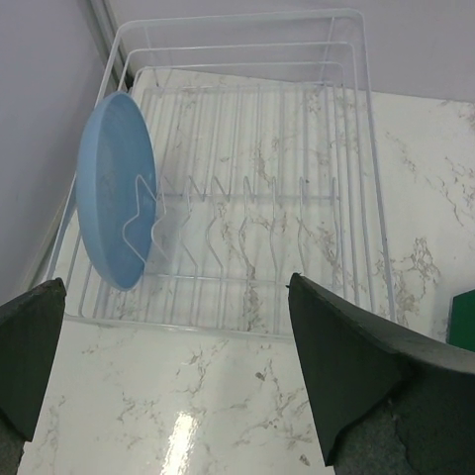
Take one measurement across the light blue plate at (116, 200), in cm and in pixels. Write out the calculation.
True size ~ 18.2 cm
Opposite edges: (115, 93), (115, 287)
Size in pixels = 287 - 93 = 194 px
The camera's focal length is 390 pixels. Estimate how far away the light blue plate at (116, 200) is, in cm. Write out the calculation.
Distance = focal length * true size / size in pixels = 390 * 18.2 / 194 = 36.6 cm
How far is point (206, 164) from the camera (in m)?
0.54
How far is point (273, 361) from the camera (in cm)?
41.2
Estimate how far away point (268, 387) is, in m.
0.40
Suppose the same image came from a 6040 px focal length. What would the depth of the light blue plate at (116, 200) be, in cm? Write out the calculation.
Distance = focal length * true size / size in pixels = 6040 * 18.2 / 194 = 566.6 cm
